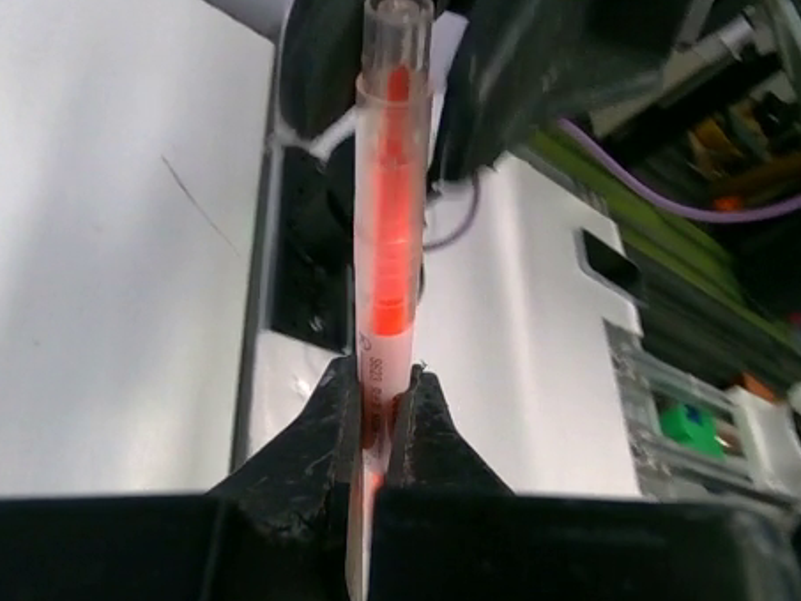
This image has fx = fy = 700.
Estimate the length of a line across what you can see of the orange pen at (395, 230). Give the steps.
Actual size ≈ 1.0 cm
Edges: (355, 229), (422, 231)
Size in the image = √((422 - 355)² + (231 - 229)²) = 67 px
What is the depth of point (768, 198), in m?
4.122
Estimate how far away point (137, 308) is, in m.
0.482
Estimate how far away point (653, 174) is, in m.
3.878
